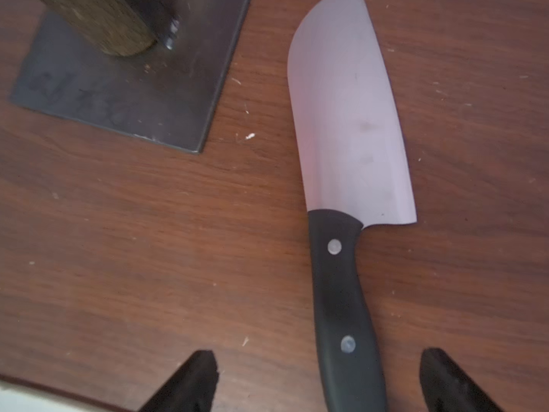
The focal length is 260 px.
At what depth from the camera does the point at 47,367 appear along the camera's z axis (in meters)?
0.181

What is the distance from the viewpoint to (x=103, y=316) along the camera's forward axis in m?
0.179

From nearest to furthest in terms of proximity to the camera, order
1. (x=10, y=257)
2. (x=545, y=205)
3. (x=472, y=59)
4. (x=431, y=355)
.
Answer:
(x=431, y=355)
(x=545, y=205)
(x=472, y=59)
(x=10, y=257)

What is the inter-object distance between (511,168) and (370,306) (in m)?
0.120

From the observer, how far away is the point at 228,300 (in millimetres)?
164

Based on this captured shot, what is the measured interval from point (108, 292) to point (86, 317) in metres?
0.020

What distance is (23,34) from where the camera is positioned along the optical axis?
22.6 cm

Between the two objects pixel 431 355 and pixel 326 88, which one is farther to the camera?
pixel 326 88

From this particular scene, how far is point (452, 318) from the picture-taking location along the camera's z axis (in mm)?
136

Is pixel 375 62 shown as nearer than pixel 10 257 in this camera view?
Yes

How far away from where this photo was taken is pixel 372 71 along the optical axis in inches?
6.48

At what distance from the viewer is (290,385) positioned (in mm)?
149

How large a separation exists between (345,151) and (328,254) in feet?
0.204

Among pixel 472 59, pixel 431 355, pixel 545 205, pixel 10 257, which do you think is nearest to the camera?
pixel 431 355

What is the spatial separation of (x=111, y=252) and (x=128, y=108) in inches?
3.64

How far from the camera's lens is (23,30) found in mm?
227

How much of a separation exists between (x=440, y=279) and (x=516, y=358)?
0.056 meters

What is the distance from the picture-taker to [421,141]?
15.6cm

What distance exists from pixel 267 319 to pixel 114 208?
12.4cm

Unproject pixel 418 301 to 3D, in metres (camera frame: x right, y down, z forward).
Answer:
(0.086, 0.053, 0.142)

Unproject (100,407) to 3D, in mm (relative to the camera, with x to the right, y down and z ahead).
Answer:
(-103, 114, 170)

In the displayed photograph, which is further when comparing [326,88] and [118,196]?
[118,196]

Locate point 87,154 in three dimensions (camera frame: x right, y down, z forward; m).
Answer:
(-0.128, -0.034, 0.200)
